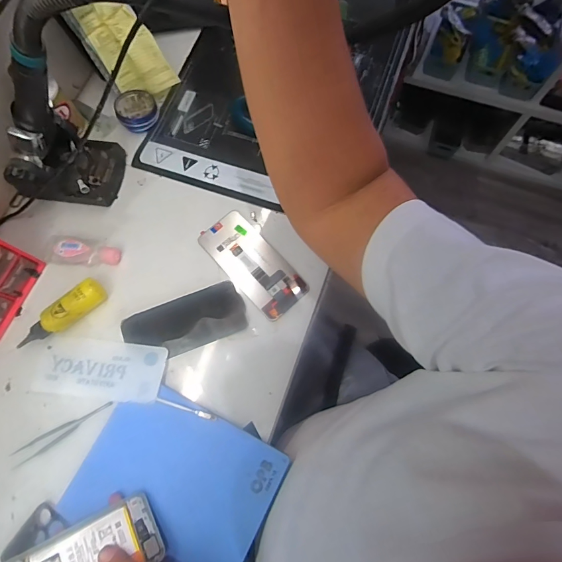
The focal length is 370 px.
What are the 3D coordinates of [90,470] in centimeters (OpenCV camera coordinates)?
(-22.7, 22.6, 44.0)

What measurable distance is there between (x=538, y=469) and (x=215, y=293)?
390 millimetres

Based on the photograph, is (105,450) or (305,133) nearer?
(305,133)

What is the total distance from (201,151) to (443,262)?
432mm

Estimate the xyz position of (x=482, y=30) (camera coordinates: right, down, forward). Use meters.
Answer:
(0.603, -0.747, 1.102)

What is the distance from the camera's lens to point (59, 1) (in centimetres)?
29.0

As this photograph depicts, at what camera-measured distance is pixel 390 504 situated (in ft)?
0.85

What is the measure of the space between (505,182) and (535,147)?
0.14 meters

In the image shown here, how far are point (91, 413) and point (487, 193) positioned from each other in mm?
1452

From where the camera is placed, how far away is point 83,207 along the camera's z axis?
552mm

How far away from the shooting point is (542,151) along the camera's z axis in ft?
4.26

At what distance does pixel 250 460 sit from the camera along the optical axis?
441mm

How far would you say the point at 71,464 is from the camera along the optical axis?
44.6 centimetres

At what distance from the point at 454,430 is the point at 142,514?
1.187 ft

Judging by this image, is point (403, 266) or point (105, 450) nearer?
point (403, 266)

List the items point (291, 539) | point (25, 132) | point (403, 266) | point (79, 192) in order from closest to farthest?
point (403, 266) < point (291, 539) < point (25, 132) < point (79, 192)

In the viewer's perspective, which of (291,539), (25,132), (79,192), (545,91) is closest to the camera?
(291,539)

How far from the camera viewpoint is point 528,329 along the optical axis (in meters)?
0.22

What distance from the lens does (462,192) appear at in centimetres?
143.0

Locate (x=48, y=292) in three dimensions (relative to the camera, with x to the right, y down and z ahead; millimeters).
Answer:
(-324, 16, 512)

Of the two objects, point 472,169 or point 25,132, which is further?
point 472,169

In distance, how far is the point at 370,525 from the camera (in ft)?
0.89

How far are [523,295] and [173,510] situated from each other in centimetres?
42.9
